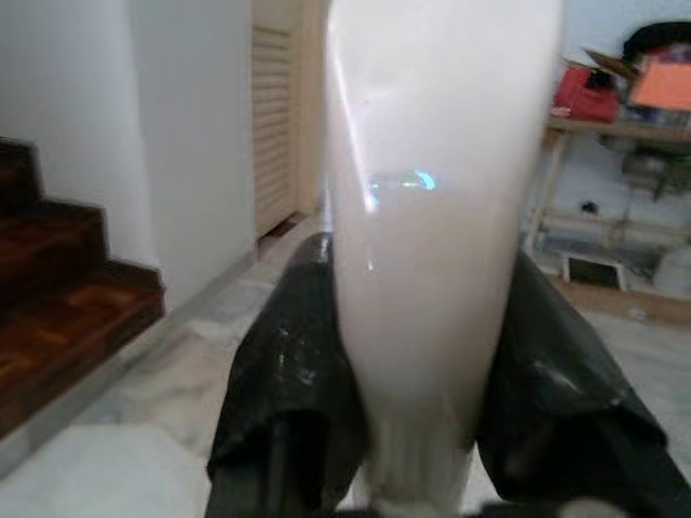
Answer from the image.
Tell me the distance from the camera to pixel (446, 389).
About 5.8 cm from the camera.

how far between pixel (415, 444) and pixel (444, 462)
Roughly 0.7 cm.

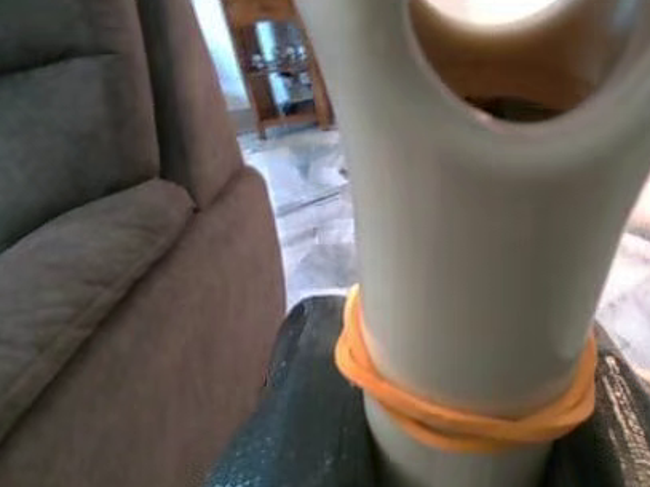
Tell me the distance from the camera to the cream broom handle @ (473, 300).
About 7.5 cm from the camera.

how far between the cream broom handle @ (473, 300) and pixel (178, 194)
Roughly 96.7 cm.

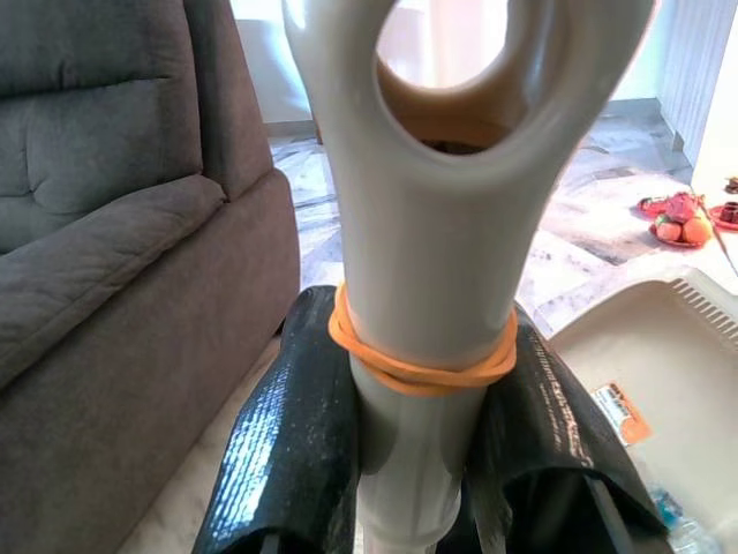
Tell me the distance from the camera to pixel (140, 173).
About 88.3 cm from the camera.

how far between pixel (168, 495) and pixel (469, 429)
Roughly 109.6 cm.

